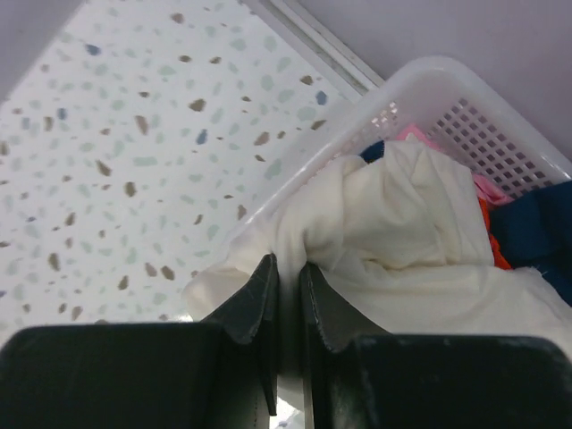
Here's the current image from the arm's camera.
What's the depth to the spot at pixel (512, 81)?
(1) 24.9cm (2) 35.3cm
(1) 24.9cm

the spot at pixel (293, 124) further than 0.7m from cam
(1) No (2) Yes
(1) No

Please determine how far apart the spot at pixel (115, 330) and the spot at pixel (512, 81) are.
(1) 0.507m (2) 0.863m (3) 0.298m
(3) 0.298m

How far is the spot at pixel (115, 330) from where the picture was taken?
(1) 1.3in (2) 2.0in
(1) 1.3in

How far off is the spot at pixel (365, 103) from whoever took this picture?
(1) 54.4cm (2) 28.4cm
(2) 28.4cm

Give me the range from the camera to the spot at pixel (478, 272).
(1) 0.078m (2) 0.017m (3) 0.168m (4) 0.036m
(3) 0.168m

